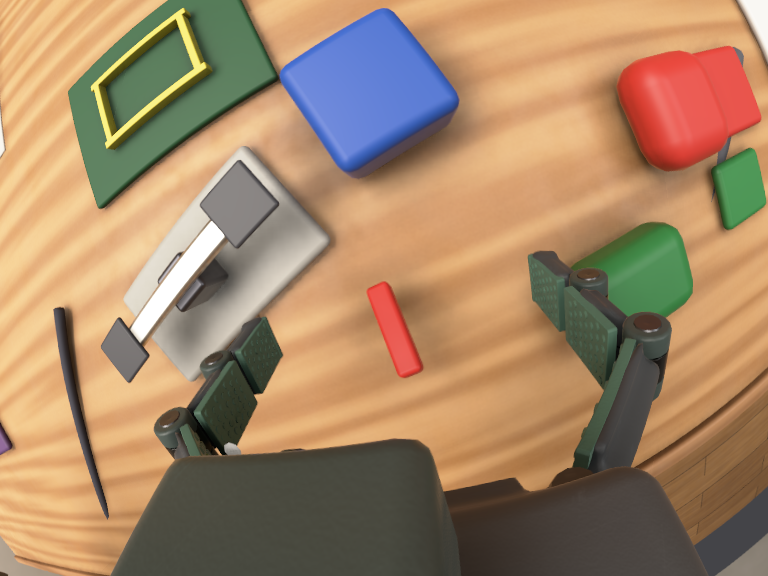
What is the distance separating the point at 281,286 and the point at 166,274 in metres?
0.074

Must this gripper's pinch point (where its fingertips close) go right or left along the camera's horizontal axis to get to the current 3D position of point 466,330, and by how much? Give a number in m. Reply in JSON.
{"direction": "right", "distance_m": 0.048}

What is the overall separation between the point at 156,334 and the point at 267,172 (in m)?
0.150

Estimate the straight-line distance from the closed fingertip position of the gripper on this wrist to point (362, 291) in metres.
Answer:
0.069

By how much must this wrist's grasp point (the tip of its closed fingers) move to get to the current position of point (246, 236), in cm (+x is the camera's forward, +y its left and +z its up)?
(0.5, 7.6, 3.8)

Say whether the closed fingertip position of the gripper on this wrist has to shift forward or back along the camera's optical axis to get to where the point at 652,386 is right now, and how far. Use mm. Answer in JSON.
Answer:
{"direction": "back", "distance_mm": 93}

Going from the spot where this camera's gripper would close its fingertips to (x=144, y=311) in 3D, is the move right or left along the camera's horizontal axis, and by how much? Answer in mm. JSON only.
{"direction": "left", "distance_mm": 154}

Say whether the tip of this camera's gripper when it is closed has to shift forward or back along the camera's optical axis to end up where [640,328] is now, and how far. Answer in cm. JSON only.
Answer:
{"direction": "back", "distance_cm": 8.4}

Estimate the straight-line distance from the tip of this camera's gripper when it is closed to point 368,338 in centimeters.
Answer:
7.7

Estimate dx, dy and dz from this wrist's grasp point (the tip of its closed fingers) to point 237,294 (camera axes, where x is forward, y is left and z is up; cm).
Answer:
(6.0, 10.4, 0.7)

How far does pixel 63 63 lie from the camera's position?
8.28 inches

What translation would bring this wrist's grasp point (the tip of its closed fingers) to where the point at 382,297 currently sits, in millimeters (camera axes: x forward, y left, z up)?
(32, 7, 6)

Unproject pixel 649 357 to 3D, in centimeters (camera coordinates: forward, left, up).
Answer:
(8.5, -7.6, -2.0)

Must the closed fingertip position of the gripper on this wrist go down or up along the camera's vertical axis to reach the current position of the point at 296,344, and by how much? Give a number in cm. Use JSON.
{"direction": "down", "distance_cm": 2.8}

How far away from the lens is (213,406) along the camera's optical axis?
120mm

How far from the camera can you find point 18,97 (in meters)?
0.217

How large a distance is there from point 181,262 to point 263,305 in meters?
0.065

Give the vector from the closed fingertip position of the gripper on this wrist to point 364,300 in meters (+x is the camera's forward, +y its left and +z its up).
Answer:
(0.066, 0.019, 0.003)

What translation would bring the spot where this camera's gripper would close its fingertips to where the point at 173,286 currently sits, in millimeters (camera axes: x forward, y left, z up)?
(17, 128, 12)

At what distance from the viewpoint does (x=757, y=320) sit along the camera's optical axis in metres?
0.222
